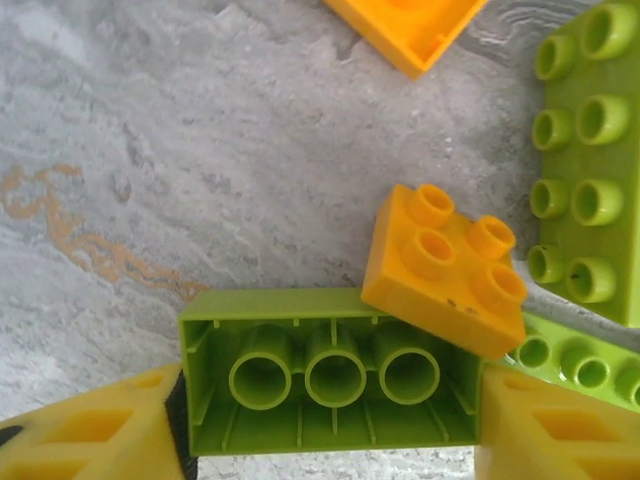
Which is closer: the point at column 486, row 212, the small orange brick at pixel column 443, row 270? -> small orange brick at pixel column 443, row 270
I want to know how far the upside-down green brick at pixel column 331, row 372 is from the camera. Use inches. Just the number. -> 3.6
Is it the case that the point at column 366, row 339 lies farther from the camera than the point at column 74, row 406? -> yes
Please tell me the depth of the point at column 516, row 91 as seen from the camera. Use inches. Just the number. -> 3.8
